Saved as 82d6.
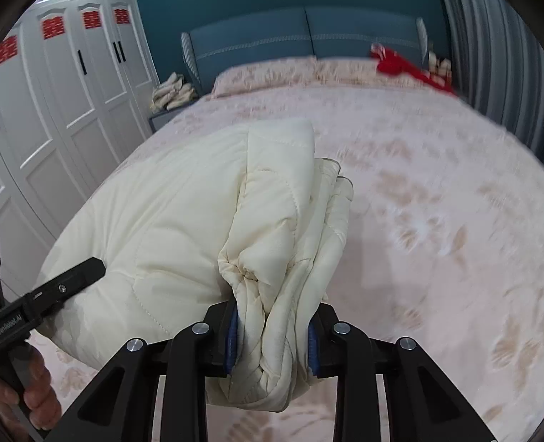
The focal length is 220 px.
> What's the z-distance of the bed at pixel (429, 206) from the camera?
28.9 centimeters
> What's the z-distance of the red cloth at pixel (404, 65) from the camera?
96.3 centimeters
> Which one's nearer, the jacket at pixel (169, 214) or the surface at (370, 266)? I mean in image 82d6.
the jacket at pixel (169, 214)
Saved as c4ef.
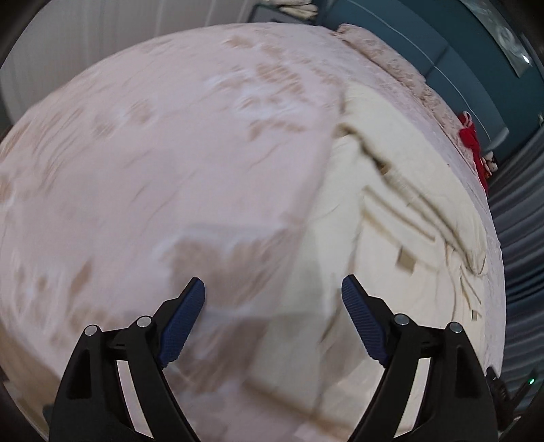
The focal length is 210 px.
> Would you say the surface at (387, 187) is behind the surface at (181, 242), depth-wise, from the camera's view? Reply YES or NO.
YES
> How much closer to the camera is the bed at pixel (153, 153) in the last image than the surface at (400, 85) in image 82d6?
85.2 centimeters
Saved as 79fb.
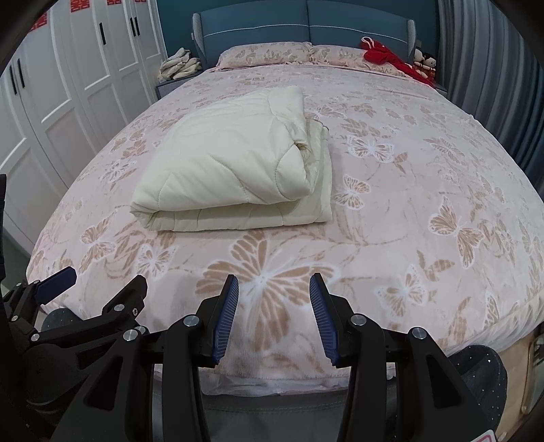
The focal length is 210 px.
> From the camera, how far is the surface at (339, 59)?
103.9 centimeters
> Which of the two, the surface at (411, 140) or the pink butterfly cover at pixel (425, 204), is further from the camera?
the surface at (411, 140)
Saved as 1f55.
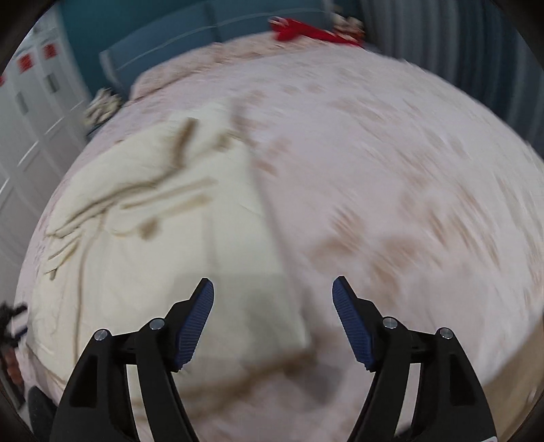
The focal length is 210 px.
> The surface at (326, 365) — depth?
13.0 centimeters
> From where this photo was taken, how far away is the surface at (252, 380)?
12.9 centimeters
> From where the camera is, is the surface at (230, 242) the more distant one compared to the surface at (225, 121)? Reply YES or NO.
NO
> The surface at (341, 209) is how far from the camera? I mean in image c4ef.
16.2 centimeters
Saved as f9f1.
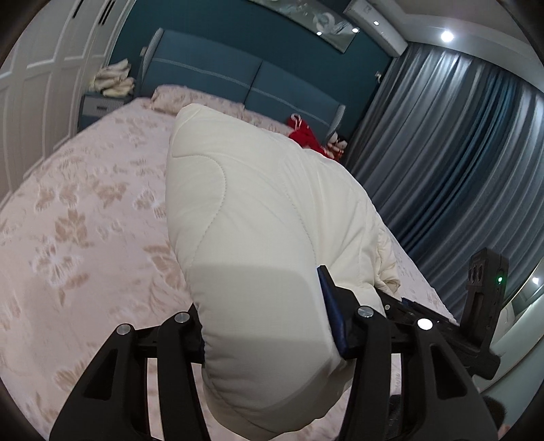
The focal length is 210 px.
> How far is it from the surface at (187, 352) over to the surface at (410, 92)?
246.1 centimeters
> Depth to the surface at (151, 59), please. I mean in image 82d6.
143.2 centimeters
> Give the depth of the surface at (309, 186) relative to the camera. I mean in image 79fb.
18.9 centimeters
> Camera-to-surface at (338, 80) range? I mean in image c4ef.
38.1 centimeters
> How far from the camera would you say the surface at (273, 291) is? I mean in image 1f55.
15.1 centimeters
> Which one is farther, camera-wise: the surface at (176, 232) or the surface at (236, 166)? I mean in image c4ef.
the surface at (236, 166)
